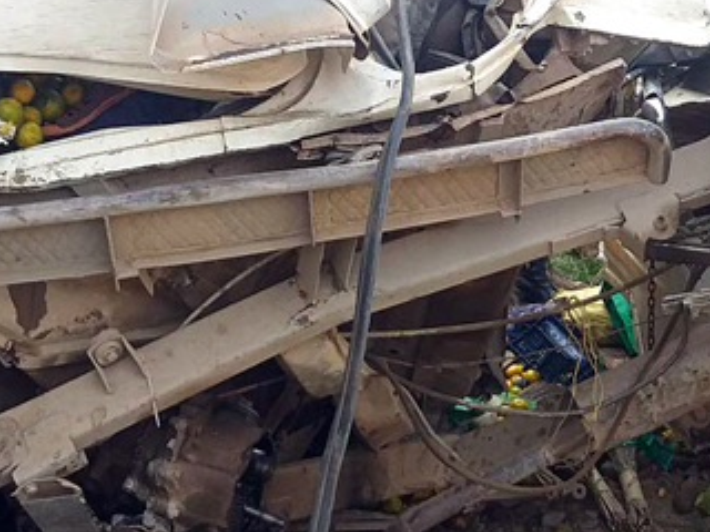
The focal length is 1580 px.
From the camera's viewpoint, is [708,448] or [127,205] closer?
[127,205]

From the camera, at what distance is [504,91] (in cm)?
362

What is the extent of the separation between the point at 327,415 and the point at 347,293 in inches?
26.8

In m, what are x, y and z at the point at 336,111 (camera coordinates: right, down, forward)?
(-0.04, -0.34, 3.47)

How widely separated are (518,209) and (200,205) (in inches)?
27.2

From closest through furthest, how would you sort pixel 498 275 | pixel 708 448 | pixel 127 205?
pixel 127 205 → pixel 498 275 → pixel 708 448

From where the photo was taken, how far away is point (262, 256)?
352cm

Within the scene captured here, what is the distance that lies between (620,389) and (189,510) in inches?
44.7

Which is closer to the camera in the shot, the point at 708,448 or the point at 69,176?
the point at 69,176

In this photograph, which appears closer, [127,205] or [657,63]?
[127,205]

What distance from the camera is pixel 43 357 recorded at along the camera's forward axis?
3487 mm

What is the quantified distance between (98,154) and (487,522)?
6.42 feet

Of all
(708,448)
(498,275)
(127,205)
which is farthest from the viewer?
(708,448)

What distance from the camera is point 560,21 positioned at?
351 cm

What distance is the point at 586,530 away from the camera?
4.72 m

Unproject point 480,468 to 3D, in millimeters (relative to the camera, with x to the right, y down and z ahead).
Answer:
(326, 524, 4097)

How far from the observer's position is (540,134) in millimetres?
3475

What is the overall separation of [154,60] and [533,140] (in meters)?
0.81

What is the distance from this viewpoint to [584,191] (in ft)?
11.6

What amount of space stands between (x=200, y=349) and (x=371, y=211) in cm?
52

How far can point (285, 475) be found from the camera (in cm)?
397

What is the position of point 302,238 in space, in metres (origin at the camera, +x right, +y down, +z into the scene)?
(-0.11, -0.06, 3.36)

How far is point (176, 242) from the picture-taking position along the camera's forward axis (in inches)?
131
